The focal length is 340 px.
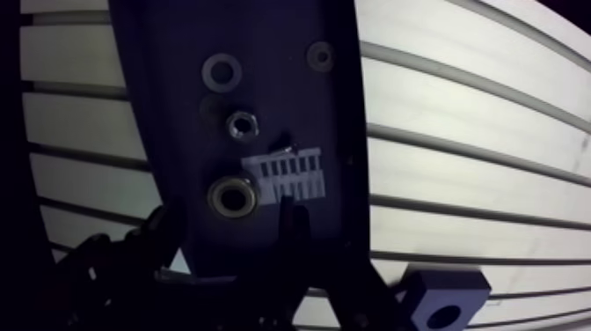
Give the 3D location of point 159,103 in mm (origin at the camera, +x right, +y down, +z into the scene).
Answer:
(-80, -43, 190)

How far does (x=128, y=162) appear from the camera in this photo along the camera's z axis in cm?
22.2

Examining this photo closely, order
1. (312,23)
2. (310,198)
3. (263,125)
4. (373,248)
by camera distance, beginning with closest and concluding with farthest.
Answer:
(312,23) → (263,125) → (310,198) → (373,248)

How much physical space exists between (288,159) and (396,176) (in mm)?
77

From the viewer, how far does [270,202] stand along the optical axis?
225 millimetres

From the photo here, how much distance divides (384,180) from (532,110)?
0.433 ft

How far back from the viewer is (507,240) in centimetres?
26.1

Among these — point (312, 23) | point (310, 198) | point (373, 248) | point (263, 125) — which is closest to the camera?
point (312, 23)

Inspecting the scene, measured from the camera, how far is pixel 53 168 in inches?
8.54

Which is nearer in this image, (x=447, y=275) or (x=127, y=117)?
(x=127, y=117)

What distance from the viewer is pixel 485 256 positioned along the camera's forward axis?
269 mm

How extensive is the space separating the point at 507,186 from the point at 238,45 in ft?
0.748

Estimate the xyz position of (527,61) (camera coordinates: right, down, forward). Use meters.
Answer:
(0.169, -0.081, 0.188)

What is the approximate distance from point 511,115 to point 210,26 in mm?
214

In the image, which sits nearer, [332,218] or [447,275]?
[332,218]

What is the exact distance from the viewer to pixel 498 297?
11.95 inches

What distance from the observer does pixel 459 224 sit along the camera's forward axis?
0.249 m

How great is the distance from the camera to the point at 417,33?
0.600 ft

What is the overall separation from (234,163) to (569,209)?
0.318m

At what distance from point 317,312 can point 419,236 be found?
0.373 ft

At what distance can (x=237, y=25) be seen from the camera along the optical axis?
0.175 meters

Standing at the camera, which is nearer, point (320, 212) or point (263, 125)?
point (263, 125)

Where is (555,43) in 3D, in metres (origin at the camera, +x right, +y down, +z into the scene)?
(0.203, -0.101, 0.186)
